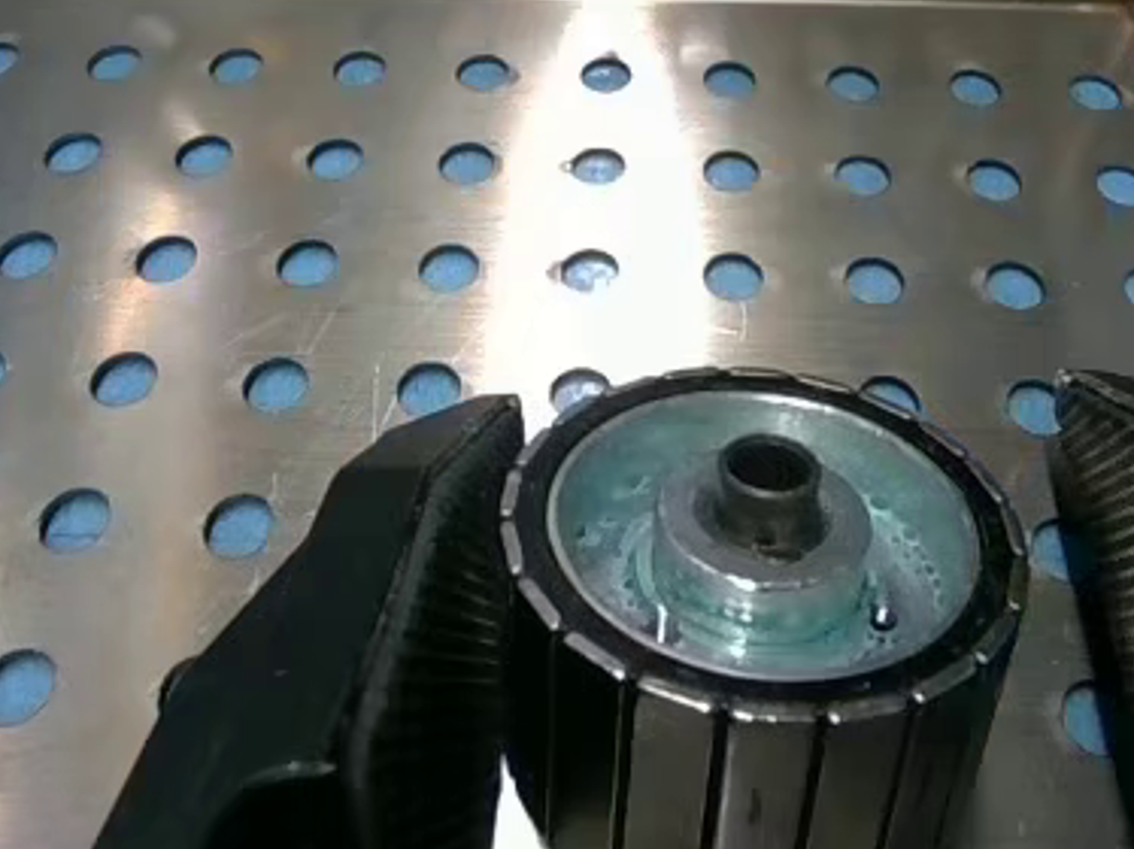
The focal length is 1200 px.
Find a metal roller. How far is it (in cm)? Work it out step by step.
Position in the image: (771, 571)
Edges: (513, 654), (1005, 654)
Size in pixels = 1005 − 513 = 492 px
Actual size ≈ 3.4 cm
Depth = focal length × actual size / size in pixels = 1200 × 3.4 / 492 = 8.3 cm
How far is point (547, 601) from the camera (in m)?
0.08
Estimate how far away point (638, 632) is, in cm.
8.0
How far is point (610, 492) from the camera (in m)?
0.09
